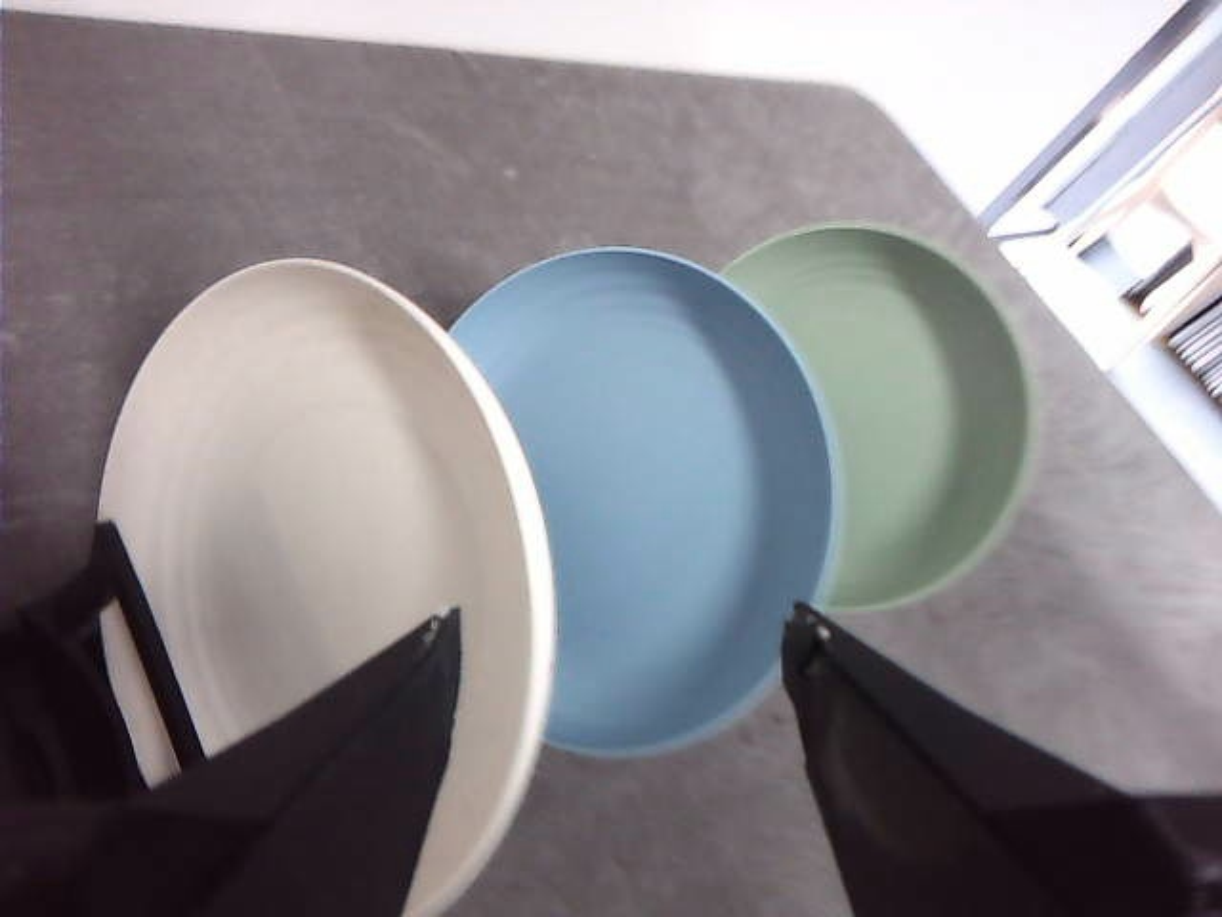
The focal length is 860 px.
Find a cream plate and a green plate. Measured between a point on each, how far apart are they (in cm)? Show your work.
Cream plate: at (308, 554), depth ≈ 29.7 cm
Green plate: at (898, 409), depth ≈ 45.3 cm
Difference across the image ≈ 25.7 cm
Depth difference = 45.3 - 29.7 = 15.6 cm
Total distance = √(difference across the image² + depth difference²) = √(25.7² + 15.6²) = 30.1 cm
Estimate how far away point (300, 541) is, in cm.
29.8
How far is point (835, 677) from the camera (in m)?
0.109
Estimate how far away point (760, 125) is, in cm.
85.3
